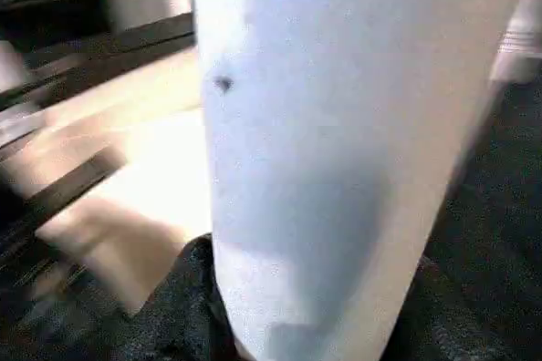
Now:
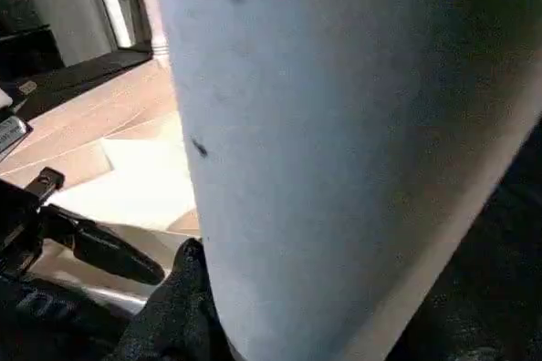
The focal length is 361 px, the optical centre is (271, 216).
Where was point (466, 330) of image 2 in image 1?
on the gripper
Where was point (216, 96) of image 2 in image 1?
moved
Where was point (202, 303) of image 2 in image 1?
on the gripper
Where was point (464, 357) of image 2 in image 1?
on the gripper
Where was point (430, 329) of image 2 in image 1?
on the gripper
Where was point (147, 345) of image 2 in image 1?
on the gripper
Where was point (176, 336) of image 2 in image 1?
on the gripper
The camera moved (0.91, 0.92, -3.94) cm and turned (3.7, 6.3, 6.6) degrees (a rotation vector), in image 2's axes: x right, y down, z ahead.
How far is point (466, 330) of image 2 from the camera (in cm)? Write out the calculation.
Same point in image 1: it moves with the camera, so can't triangulate
Depth ≈ 6.8 cm
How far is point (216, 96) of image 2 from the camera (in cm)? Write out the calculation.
Same point in image 1: it moved, so can't triangulate
Depth ≈ 4.3 cm
